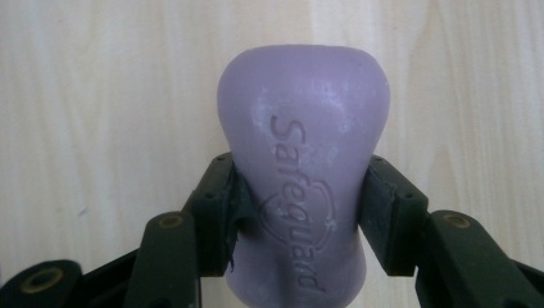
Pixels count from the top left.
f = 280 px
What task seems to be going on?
Gripping a bar of soap
Tell me how far into the scene point (299, 225) sits, measured from the camera. (Unit: mm)
79mm
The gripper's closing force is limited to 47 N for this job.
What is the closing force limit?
47 N
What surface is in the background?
It is a light surface with a wood-grain look.
which is deeper the purple soap bar at (302, 167) or point (271, 19)
Point (271, 19)
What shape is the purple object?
It is a rounded bar that narrows in the middle, like an hourglass.
Quick check: how far is point (126, 40) from point (299, 225), in mm?
141mm
